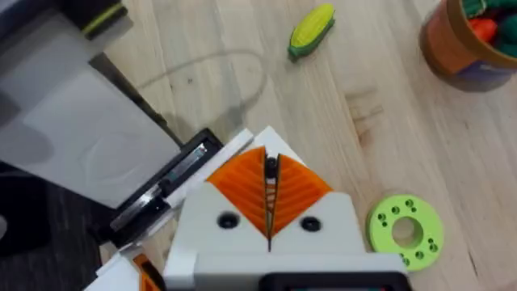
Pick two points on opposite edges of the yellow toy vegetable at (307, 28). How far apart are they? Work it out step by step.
Real span ≈ 3.6 cm
Edges: (300, 22), (320, 40)
Span in pixels = √((320 − 300)² + (40 − 22)²) = 27 px
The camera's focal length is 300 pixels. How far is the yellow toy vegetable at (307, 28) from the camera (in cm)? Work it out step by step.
Distance from the camera = focal length × real span / span in pixels = 300 × 3.6 / 27 = 40.0 cm
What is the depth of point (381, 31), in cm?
42.1
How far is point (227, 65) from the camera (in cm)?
41.2
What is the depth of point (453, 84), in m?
0.41
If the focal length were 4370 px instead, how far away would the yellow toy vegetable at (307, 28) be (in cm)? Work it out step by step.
Distance from the camera = focal length × real span / span in pixels = 4370 × 3.6 / 27 = 582.7 cm
